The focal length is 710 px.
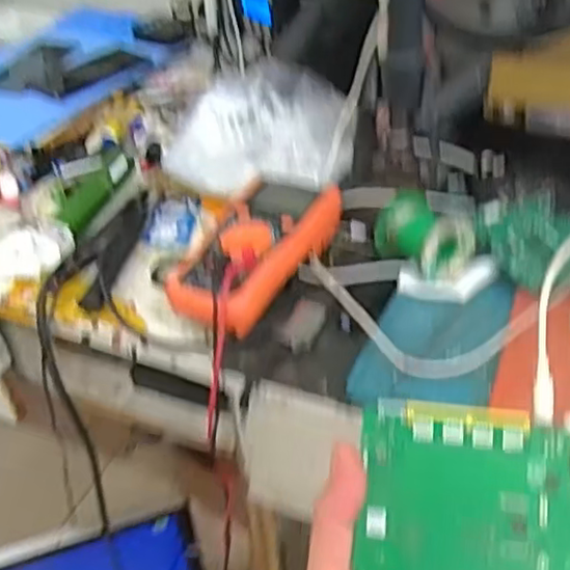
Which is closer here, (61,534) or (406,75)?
(406,75)

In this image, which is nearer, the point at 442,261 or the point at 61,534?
the point at 442,261

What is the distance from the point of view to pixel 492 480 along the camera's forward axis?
315 millimetres

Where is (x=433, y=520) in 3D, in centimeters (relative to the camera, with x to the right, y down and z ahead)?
(6.5, 10.3, 30.9)

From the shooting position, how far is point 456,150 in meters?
0.743

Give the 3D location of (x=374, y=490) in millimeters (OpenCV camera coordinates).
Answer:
(40, 92, 315)

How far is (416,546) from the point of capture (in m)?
0.304

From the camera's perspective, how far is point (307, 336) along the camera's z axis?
589 millimetres

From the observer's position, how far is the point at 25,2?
4.593 feet

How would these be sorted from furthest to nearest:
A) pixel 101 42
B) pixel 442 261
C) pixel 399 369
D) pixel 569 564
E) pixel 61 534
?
1. pixel 101 42
2. pixel 61 534
3. pixel 442 261
4. pixel 399 369
5. pixel 569 564

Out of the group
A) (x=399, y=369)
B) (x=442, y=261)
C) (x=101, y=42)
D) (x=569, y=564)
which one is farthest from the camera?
(x=101, y=42)

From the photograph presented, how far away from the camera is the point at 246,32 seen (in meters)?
0.886

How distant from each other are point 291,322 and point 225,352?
0.063 meters

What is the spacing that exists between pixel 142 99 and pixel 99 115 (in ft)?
0.193

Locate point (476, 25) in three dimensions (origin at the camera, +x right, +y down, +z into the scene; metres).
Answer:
(0.250, -0.339, 0.930)

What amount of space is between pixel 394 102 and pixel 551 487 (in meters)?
0.438

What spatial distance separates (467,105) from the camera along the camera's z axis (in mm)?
786

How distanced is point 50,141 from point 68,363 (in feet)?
0.868

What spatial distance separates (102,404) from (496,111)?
1.788ft

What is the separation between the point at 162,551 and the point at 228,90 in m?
0.622

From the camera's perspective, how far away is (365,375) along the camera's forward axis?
54.4 centimetres

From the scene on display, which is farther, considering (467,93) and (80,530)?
(80,530)

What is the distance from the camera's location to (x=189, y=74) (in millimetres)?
1008
